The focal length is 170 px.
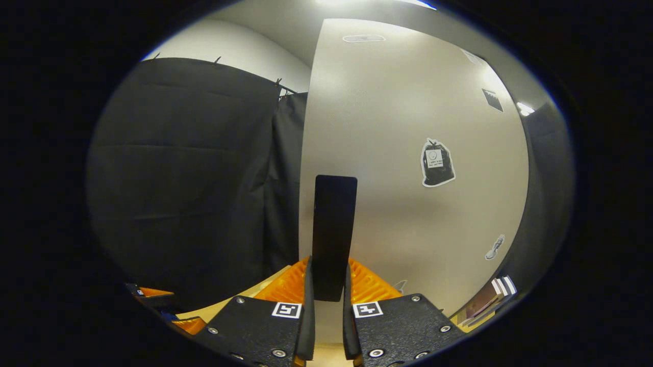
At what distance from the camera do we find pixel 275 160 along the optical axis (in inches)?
36.22

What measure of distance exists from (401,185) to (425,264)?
133mm

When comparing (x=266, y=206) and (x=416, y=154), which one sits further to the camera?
(x=266, y=206)

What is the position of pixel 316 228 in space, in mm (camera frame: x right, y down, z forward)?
(-9, 38, 126)

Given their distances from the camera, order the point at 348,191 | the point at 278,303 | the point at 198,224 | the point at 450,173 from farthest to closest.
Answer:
the point at 198,224
the point at 450,173
the point at 348,191
the point at 278,303

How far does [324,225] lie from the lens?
0.126 meters

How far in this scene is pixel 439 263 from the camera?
0.165 m

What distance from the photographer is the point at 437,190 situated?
163 mm

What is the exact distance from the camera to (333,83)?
0.172 m

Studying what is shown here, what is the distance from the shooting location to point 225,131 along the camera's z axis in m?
0.651

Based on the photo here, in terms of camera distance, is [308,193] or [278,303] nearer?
[278,303]

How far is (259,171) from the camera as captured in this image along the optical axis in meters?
0.863

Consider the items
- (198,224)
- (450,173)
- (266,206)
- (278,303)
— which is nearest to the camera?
(278,303)

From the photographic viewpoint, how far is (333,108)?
0.174 m

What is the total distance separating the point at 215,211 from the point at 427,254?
803 mm

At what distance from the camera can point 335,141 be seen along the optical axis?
175 millimetres

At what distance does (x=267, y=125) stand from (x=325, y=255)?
1010 millimetres

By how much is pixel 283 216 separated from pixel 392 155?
0.780 meters

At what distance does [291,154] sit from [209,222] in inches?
23.63

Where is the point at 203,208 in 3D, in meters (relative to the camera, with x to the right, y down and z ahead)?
(-0.557, 0.110, 0.571)

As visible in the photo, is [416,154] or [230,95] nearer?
[416,154]

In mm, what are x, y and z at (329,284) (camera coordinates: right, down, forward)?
(3, 105, 129)

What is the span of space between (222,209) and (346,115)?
2.465 ft
